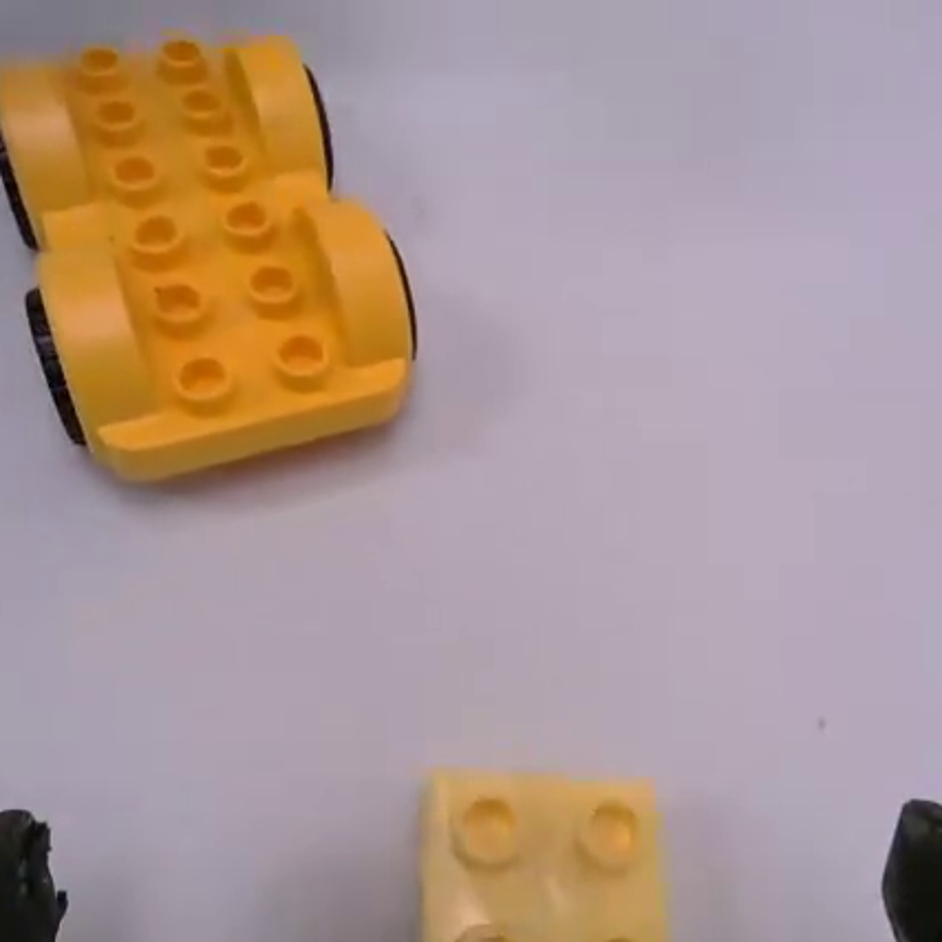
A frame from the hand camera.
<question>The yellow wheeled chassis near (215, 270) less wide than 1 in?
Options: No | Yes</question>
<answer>No</answer>
